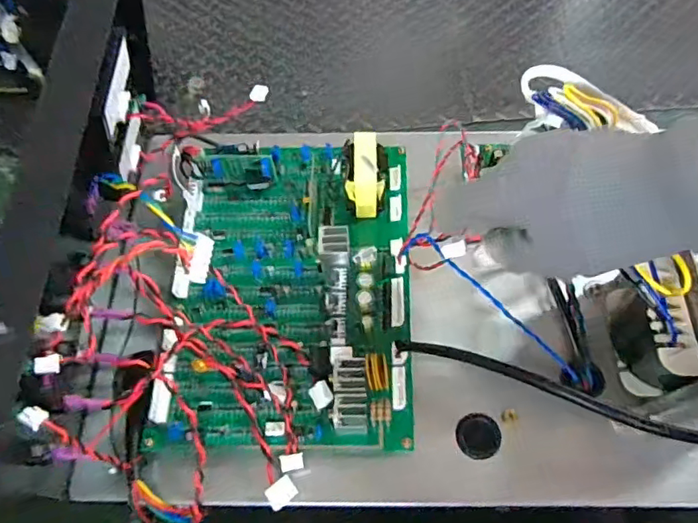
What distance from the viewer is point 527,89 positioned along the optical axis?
41.7 centimetres

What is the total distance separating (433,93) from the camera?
1052 mm

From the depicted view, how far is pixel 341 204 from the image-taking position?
417mm

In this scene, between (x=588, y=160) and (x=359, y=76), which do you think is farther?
(x=359, y=76)

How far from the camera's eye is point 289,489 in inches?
13.23

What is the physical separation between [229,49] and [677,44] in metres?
0.935

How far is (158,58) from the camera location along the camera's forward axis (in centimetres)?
108.4

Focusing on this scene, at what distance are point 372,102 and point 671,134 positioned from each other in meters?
0.840

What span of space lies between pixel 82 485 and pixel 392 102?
2.793 ft

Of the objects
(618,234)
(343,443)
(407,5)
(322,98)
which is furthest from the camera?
(407,5)

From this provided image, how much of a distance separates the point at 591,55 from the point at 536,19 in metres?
0.150

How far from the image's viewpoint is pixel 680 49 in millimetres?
1079

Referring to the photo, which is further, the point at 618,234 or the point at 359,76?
the point at 359,76

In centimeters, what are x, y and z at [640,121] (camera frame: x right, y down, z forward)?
(21.6, -10.4, 38.3)

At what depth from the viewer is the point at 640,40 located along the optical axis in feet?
3.576

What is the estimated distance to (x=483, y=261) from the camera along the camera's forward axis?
0.311m

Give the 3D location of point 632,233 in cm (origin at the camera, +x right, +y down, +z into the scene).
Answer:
(12.7, -1.3, 23.2)

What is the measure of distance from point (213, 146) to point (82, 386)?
0.209 metres

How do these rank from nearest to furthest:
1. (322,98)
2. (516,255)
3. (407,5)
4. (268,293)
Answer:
1. (516,255)
2. (268,293)
3. (322,98)
4. (407,5)

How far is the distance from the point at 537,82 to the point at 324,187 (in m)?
0.191

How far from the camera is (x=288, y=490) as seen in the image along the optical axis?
1.101ft

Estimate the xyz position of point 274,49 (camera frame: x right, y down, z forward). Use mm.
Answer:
(-153, -438, 1101)
